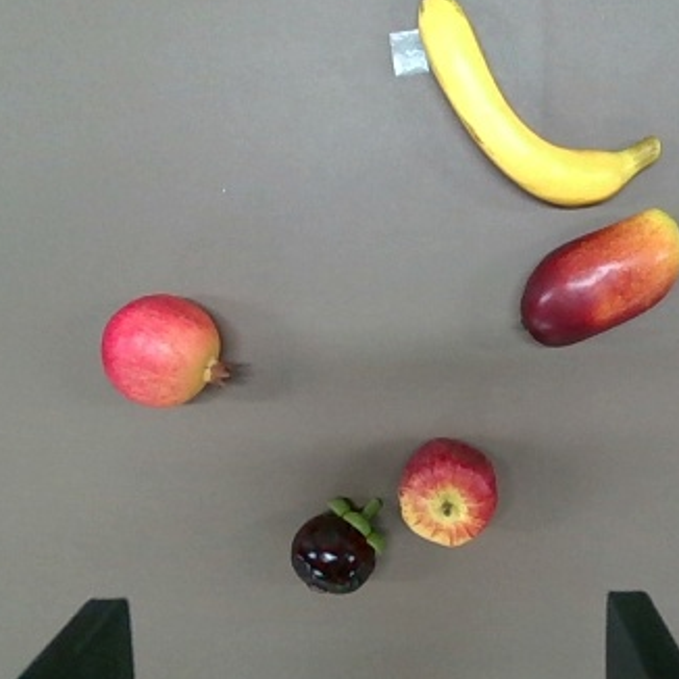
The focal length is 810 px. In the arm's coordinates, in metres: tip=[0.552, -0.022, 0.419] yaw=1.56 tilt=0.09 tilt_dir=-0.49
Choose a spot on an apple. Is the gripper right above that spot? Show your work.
Apple: pixel (450, 494)
Where the gripper would land: (437, 294)
Gap right in the image ≈ 0.009 m
Gap up in the image ≈ -0.128 m
Image right, in the arm's axes = (cos(yaw), sin(yaw)) = (cos(1.56), sin(1.56)) = (0.011, 1.000)
Image up, in the arm's axes = (-sin(yaw), cos(yaw)) = (-1.000, 0.011)
Move = gap right · image right + gap up · image up = 0.009 · (0.011, 1.000) + (-0.128) · (-1.000, 0.011) = (0.128, 0.008) m
New position = tip + move = (0.552, -0.022) + (0.128, 0.008) = (0.680, -0.014) m
Length of the move = √(0.128² + 0.008²) = 0.128 m
Lined up (within 0.02 m)? 0.128 ≥ 0.02, so no
